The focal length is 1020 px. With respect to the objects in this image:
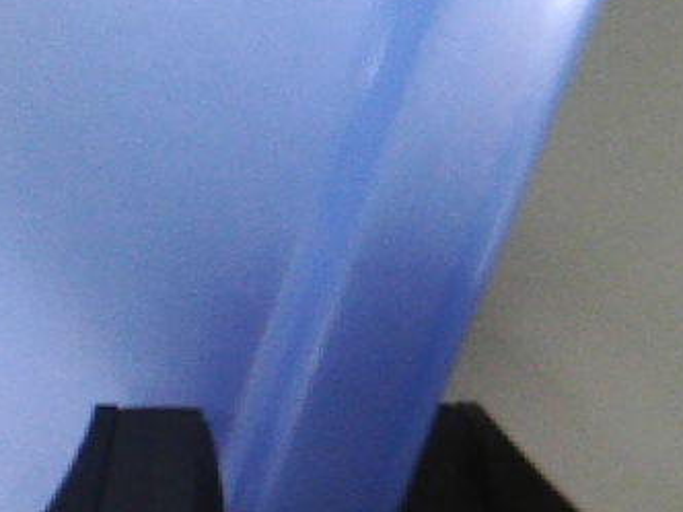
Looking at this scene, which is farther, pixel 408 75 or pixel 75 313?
pixel 75 313

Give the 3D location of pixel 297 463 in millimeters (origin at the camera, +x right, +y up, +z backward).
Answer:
(-4, -20, -99)

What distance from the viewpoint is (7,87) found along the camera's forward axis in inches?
5.38

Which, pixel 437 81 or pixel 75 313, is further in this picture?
pixel 75 313

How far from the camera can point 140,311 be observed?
14.2 centimetres

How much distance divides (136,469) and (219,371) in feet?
0.155

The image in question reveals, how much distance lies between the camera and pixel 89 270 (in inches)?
5.60

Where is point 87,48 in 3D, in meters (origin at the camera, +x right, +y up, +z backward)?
(-0.034, 0.028, -0.134)

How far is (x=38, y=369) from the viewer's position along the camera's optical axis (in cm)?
14.6

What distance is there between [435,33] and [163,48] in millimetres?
45

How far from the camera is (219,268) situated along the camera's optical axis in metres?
0.139

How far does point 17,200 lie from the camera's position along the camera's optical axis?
0.460ft

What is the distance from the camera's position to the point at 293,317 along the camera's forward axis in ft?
0.396

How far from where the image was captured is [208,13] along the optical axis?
13.0cm

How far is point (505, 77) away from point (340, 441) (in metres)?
0.039

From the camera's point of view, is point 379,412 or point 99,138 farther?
point 99,138

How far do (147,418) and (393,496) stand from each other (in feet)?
0.086

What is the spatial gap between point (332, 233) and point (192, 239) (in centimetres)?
2.9

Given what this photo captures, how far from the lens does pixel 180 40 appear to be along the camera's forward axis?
0.132m

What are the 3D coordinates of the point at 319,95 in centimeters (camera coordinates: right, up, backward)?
(-0.3, 2.1, -13.2)

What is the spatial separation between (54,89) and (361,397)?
0.065 meters
